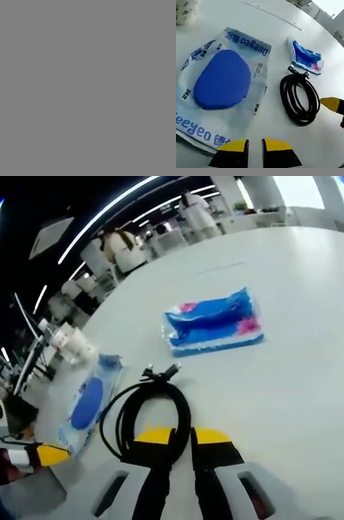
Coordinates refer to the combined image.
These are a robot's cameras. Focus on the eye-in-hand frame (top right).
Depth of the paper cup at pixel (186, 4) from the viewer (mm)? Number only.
142
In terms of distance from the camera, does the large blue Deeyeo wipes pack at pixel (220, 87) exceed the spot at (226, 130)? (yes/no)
Yes.
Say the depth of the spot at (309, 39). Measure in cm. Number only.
47.7
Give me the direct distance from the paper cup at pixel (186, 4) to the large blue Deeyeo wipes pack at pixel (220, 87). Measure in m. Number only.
0.176
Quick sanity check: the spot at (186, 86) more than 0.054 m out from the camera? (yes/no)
Yes.
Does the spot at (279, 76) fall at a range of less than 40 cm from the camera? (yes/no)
Yes.
